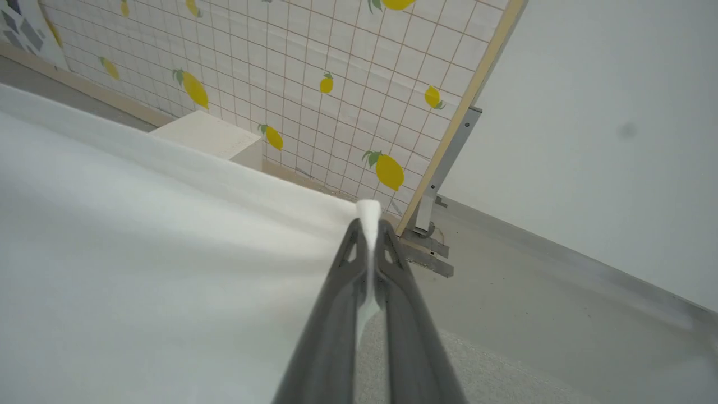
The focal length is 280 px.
depth from camera for the surface at (587, 63)
Answer in cm.
58.9 centimeters.
Determine the distance from the surface at (528, 214) to the surface at (641, 92). Answer in cm.
40.5 centimeters.
Depth to the surface at (319, 184), please. Answer in cm.
82.2 centimeters.
distance from camera to the surface at (528, 214)? Answer in cm.
85.5 centimeters.
From where this photo was taken, how far away is the surface at (78, 96)? Answer in cm.
95.5 centimeters.
